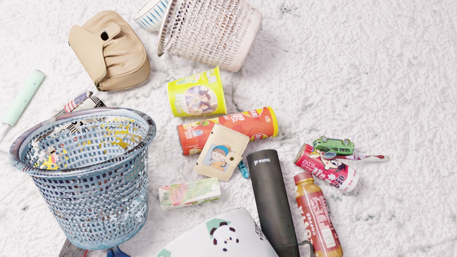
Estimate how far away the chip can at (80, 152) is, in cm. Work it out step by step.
Edge pixels: (32, 151), (146, 129)
Actual size across the view ≈ 24.4 cm
Size in pixels = √((146 - 32)² + (151 - 129)²) = 116 px
Focal length ≈ 330 px
Depth = focal length × actual size / size in pixels = 330 × 24.4 / 116 = 69.4 cm
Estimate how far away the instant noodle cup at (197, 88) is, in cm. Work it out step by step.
Edge pixels: (168, 99), (223, 89)
Actual size across the view ≈ 12.6 cm
Size in pixels = √((223 - 168)² + (99 - 89)²) = 56 px
Depth = focal length × actual size / size in pixels = 330 × 12.6 / 56 = 74.2 cm
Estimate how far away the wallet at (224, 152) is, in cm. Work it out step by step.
Edge pixels: (233, 130), (211, 177)
Actual size across the view ≈ 11.0 cm
Size in pixels = √((233 - 211)² + (177 - 130)²) = 52 px
Depth = focal length × actual size / size in pixels = 330 × 11.0 / 52 = 69.8 cm
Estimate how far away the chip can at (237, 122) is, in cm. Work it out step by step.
Edge pixels: (179, 140), (277, 120)
Actual size across the view ≈ 22.0 cm
Size in pixels = √((277 - 179)² + (140 - 120)²) = 100 px
Depth = focal length × actual size / size in pixels = 330 × 22.0 / 100 = 72.6 cm
